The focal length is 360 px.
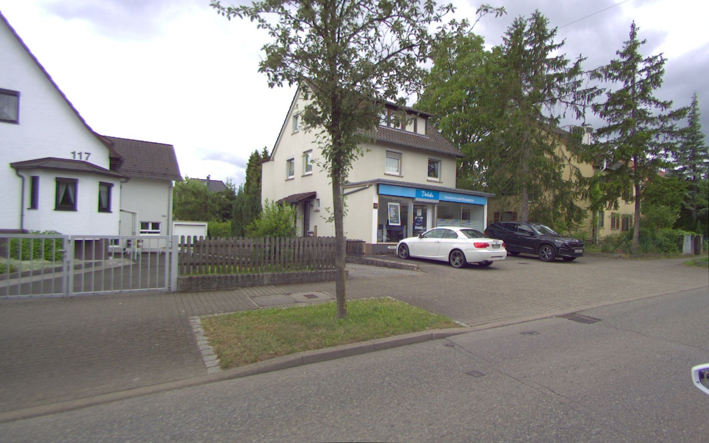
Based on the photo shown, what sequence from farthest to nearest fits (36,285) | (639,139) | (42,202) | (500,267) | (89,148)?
(639,139)
(89,148)
(42,202)
(500,267)
(36,285)

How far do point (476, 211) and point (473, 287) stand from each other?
41.9 ft

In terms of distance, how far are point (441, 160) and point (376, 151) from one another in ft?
16.6

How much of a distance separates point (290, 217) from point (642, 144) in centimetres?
1957

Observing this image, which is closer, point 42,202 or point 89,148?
point 42,202

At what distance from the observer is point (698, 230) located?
2645 centimetres

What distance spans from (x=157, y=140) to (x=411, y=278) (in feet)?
112

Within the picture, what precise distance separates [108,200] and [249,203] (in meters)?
9.88

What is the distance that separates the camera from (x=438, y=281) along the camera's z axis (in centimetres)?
965

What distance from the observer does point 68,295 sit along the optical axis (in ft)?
22.6

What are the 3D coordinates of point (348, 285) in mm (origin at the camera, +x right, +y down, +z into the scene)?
(-204, 1383, 8491)

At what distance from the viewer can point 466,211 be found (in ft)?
70.6

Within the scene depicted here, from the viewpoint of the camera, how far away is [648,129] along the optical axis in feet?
58.5

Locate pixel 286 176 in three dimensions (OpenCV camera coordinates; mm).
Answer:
(-4546, -2923, 23291)

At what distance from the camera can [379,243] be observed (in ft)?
53.8

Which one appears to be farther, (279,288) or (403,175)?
(403,175)

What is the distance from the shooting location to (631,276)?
11.7 metres

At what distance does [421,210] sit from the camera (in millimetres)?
21140

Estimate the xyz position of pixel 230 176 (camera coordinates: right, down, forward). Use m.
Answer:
(-15.62, -5.67, 44.84)

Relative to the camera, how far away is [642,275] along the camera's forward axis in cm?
1176

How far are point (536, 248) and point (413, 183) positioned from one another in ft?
19.9

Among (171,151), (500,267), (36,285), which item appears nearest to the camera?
(36,285)
